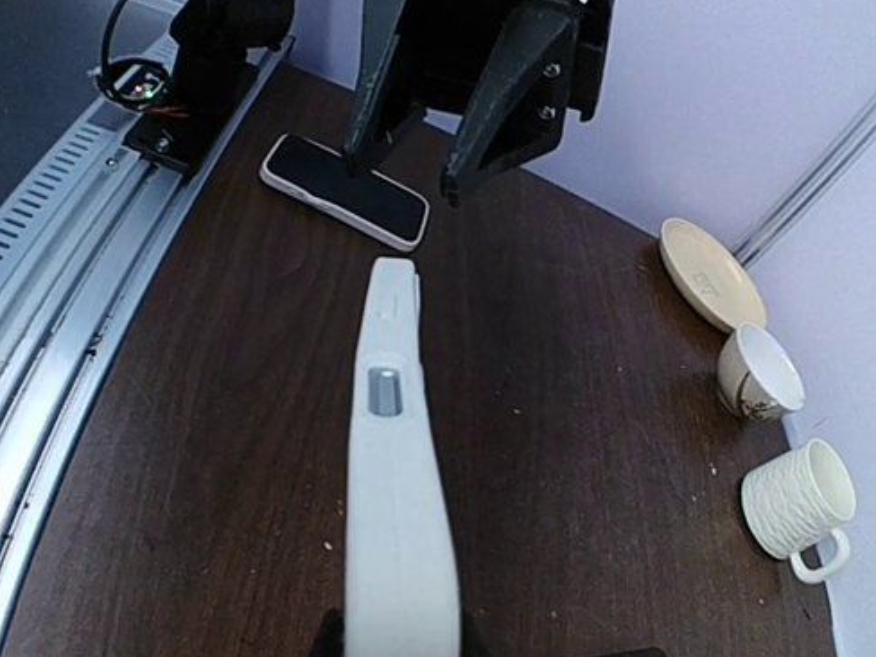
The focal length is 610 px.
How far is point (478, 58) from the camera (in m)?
0.23
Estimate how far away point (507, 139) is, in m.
0.22
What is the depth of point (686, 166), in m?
0.76
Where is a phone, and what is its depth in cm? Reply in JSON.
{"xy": [304, 169], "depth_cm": 51.7}
